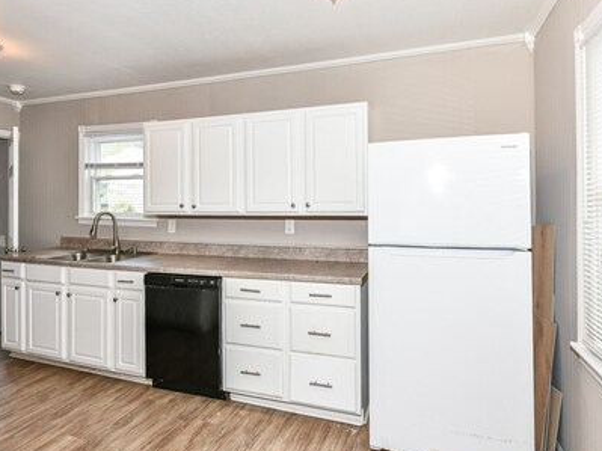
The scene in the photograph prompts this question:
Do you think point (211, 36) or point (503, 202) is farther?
point (211, 36)

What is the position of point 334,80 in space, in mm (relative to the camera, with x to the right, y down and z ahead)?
(263, -1176, 3352)

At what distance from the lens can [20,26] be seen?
101 inches

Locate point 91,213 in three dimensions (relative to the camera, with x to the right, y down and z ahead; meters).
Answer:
(-2.15, -0.13, 4.25)

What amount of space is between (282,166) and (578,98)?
6.08 feet

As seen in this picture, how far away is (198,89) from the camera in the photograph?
3.78 m

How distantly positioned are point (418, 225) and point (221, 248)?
77.1 inches

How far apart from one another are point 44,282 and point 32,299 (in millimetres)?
214

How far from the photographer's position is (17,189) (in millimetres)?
4464

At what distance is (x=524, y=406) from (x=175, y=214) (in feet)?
8.97

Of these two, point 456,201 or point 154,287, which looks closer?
point 456,201

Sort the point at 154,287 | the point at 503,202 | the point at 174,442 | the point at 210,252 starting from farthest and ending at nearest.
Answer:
the point at 210,252
the point at 154,287
the point at 174,442
the point at 503,202

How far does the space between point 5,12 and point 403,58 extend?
8.73ft

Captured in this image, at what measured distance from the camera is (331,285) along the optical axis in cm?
277

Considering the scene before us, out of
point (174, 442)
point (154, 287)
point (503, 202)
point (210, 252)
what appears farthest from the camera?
point (210, 252)

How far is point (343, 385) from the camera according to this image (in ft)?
9.05

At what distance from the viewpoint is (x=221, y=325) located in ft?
9.90

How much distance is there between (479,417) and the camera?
2247 millimetres

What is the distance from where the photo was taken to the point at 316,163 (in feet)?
10.1

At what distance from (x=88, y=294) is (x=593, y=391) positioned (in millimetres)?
3302

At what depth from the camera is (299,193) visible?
3.14 meters

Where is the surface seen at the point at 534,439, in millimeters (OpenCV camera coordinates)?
(1161, 1057, 2272)
